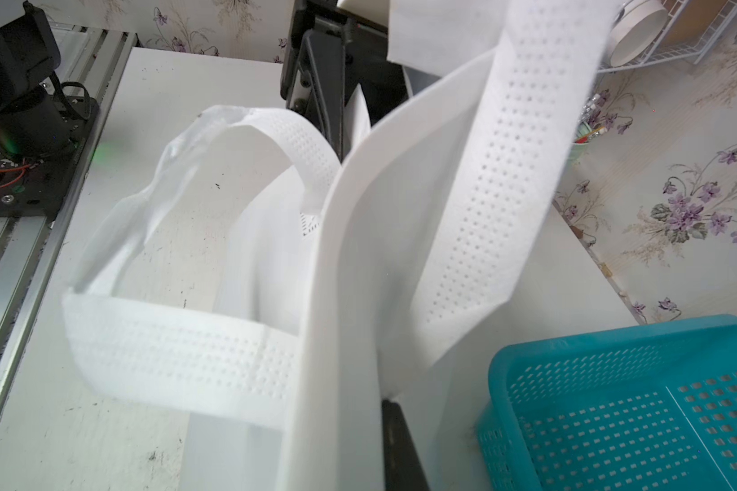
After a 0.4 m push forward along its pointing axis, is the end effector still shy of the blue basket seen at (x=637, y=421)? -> No.
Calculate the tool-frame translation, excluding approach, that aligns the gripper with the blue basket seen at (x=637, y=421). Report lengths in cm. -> Right by 30.3 cm / down by 23.6 cm.
